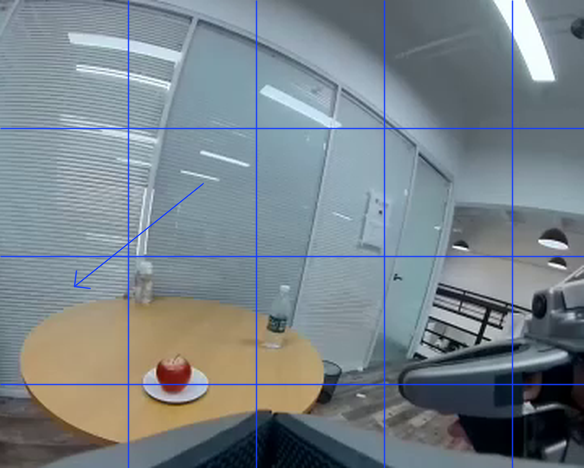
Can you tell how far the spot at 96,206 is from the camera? 1.045 m
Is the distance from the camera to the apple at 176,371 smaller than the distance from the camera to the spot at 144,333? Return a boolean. true
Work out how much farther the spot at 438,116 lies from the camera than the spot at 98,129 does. 1.770 m
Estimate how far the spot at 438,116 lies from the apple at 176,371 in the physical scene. 3.592 m
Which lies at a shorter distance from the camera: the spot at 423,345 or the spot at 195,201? the spot at 195,201
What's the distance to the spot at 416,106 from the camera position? 2.518 m
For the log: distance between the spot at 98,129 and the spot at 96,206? 0.393 m
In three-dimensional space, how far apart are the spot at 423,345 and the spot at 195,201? 3.377 m
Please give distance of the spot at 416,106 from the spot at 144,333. 3.100 m
